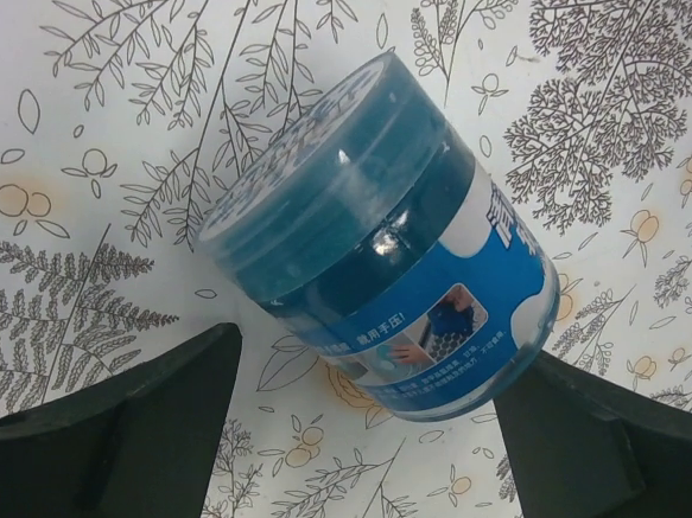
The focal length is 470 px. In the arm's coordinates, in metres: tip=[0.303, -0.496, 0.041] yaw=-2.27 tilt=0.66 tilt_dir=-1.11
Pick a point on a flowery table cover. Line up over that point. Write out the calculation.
Flowery table cover: at (602, 102)
Going straight down, the gripper lands at: (360, 335)
Gap right in the picture ≈ 0.093 m
Gap up in the picture ≈ 0.074 m
Picture right, in the arm's axes = (cos(yaw), sin(yaw)) = (cos(-2.27), sin(-2.27)) = (-0.644, -0.765)
Picture up, in the arm's axes = (-sin(yaw), cos(yaw)) = (0.765, -0.644)
Move = gap right × picture right + gap up × picture up = 0.093 × (-0.644, -0.765) + 0.074 × (0.765, -0.644) = (-0.003, -0.119) m
New position = tip + move = (0.303, -0.496) + (-0.003, -0.119) = (0.300, -0.615) m
Length of the move = √((-0.003)² + (-0.119)²) = 0.119 m
Lined up to begin with (within 0.02 m)? 0.119 ≥ 0.02, so no
